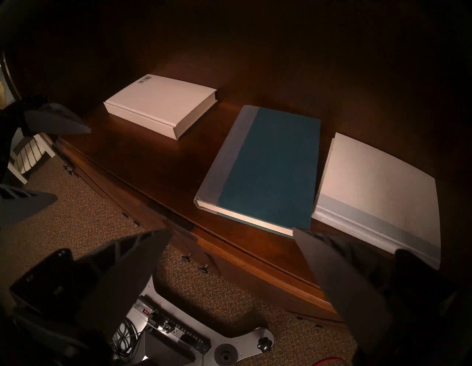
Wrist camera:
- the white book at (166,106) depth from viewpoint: 0.372 m
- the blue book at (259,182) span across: 0.159 m
